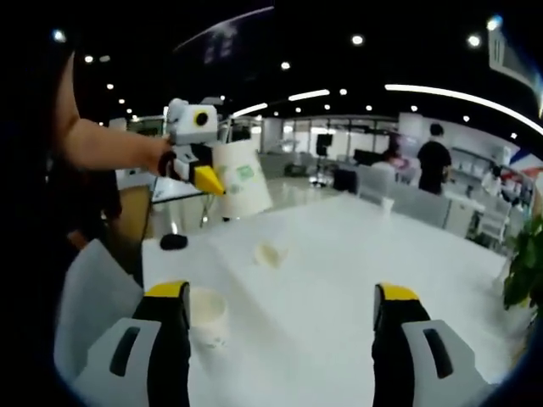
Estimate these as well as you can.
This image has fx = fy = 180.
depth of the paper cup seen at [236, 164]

18.9cm.

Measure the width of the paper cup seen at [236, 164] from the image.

4.9cm.

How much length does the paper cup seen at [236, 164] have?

8.3cm.

